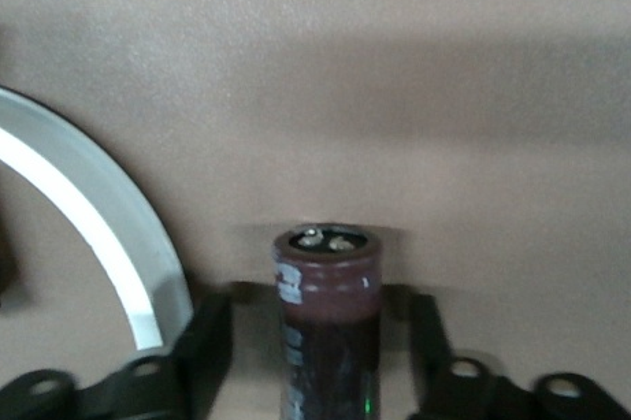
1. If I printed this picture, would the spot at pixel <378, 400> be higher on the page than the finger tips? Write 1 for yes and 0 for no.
0
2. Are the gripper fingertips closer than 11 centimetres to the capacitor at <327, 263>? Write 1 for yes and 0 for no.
1
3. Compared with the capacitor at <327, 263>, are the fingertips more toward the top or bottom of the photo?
bottom
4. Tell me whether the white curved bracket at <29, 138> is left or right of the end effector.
left
